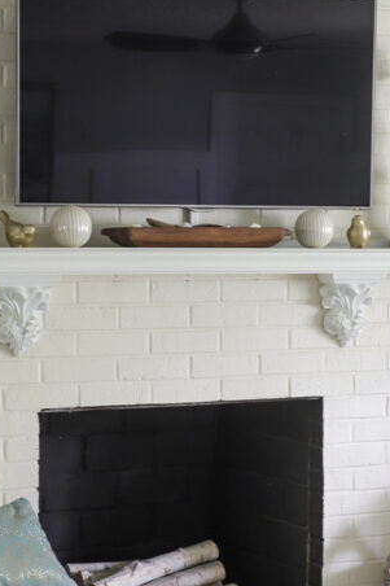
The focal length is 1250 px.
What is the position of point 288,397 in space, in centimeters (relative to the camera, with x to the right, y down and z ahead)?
(27, 31, 365)

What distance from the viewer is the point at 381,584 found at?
3734 millimetres

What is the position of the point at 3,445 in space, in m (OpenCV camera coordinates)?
(-0.51, 0.40, 3.30)

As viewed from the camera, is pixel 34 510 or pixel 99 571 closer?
pixel 34 510

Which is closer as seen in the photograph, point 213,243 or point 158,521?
point 213,243

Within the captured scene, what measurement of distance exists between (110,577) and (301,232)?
45.8 inches

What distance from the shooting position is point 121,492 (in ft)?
12.8

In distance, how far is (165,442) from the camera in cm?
396

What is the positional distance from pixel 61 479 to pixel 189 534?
50cm

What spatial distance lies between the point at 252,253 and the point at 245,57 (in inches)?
21.8

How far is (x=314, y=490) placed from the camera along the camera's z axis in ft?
12.2

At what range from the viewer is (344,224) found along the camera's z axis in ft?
12.1

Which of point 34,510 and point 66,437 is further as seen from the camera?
point 66,437

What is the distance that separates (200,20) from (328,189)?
60 cm

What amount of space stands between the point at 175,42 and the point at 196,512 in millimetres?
1526

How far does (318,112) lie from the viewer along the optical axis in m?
3.60

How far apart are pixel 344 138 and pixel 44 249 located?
99 centimetres

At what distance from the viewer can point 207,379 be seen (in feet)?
11.6

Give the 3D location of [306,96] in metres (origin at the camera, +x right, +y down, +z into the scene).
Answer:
(0.31, -0.55, 3.59)

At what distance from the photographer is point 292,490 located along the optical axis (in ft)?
12.5

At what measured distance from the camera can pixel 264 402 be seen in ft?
12.4
